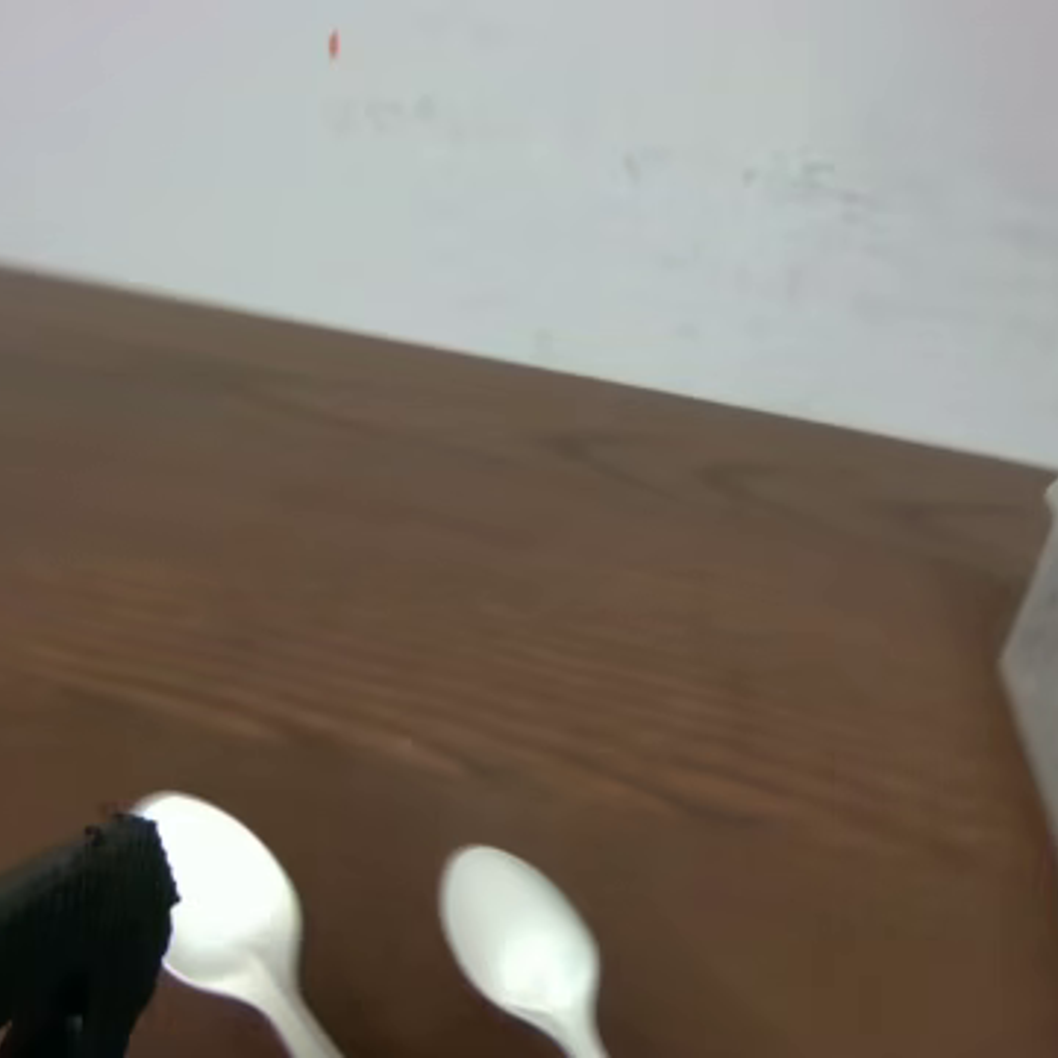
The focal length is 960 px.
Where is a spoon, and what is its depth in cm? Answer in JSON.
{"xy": [524, 944], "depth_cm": 26.6}
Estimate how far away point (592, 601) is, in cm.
41.9
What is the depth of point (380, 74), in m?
0.536
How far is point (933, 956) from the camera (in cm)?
29.3
